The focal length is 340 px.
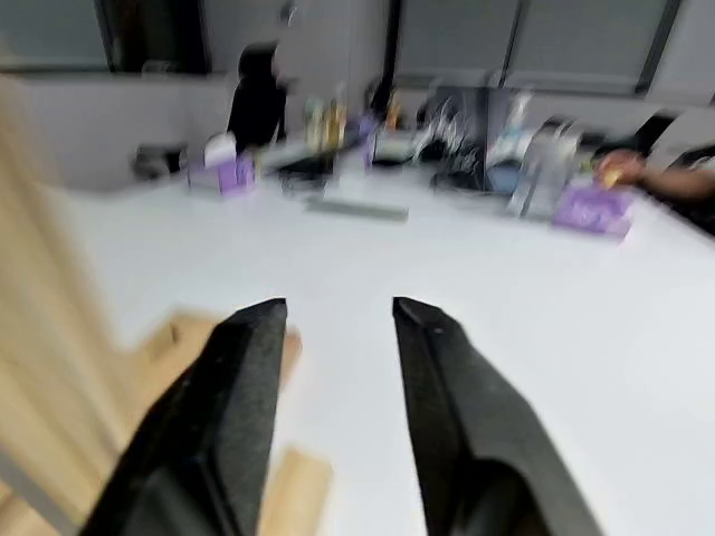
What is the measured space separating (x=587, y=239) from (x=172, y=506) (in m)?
0.690

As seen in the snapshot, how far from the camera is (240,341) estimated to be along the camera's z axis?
0.071 metres

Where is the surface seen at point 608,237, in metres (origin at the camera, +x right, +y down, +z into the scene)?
(0.450, -0.087, 0.592)

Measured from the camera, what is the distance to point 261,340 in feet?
0.251

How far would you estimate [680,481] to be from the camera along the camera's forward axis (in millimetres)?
219

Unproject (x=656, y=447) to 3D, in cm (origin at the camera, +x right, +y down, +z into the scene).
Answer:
(22.0, 11.5, 24.1)

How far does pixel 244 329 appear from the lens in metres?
0.074

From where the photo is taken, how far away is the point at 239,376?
0.064 m

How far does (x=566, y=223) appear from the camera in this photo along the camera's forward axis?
0.624 metres

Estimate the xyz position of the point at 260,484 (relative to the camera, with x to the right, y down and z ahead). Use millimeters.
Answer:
(-19, 42, 73)

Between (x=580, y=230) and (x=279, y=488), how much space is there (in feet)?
2.159

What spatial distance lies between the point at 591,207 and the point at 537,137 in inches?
6.14

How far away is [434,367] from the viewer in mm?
65

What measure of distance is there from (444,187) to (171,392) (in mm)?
864

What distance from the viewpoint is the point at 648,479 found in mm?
221

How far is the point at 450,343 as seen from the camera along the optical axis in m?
0.069
